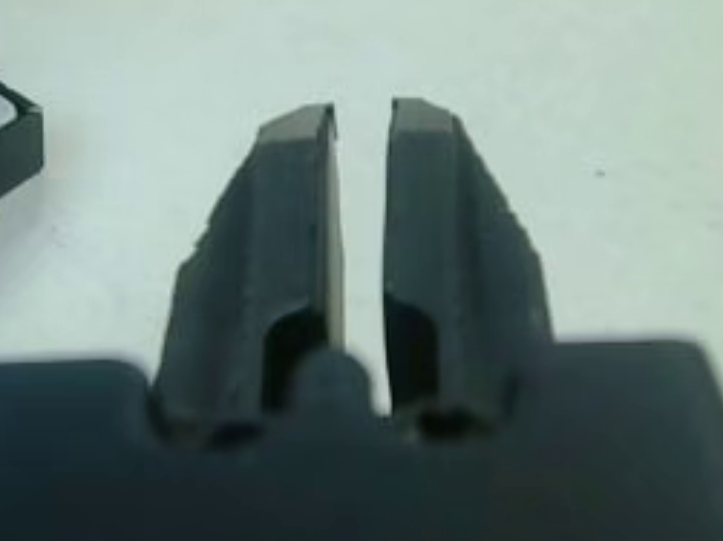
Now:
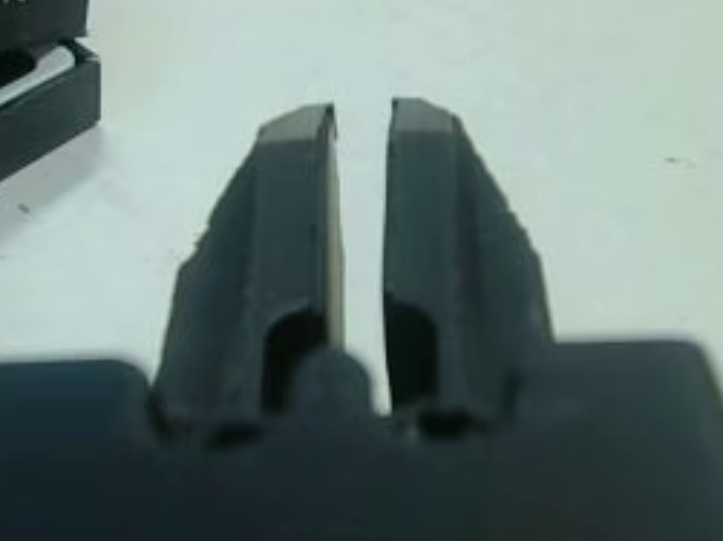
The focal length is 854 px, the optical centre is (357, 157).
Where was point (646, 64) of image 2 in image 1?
[575, 79]
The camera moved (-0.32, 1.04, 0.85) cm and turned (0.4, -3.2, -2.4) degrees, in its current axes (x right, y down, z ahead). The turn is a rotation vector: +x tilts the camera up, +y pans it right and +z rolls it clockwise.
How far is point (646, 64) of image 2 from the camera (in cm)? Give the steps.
Same point in image 1: (575, 79)
Lens distortion: small
With the camera's turn undone = (575, 79) rotated by (-0.4, 3.2, 2.4) degrees = (629, 94)
Disparity in y = 94 - 64 = 30 px
Pixels from centre = 94 - 157 = -63 px
Depth = (focal length * move down - pixels from centre * move ahead) / disparity = (854 * 1.04 - (-63) * 0.85) / 30 = (888.16 - (-53.55)) / 30 = 941.71 / 30 = 31.4 cm
